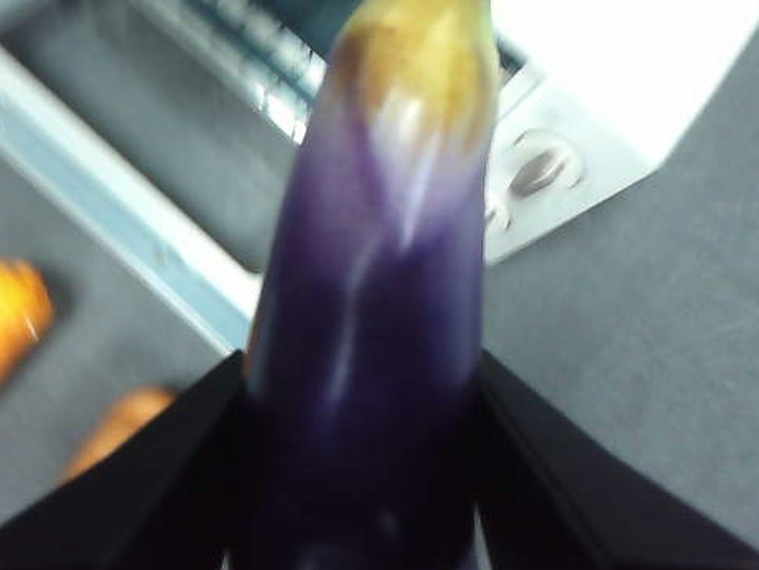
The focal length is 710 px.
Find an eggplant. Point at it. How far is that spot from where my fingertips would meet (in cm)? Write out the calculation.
Where the fingertips would meet: at (357, 370), depth ≈ 12.3 cm
Eggplant: at (362, 359), depth ≈ 8.4 cm
Ahead = object depth - fingertip depth = 8.4 - 12.3 = -3.9 cm
Right of the fingertips ≈ 0.0 cm
Down from the fingertips ≈ -1.1 cm
Straight-line distance = √(ahead² + right² + down²) = √((-3.9)² + 0.0² + (-1.1)²) = 4.1 cm
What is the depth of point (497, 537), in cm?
9.7
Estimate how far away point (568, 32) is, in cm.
32.2
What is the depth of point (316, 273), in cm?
8.5
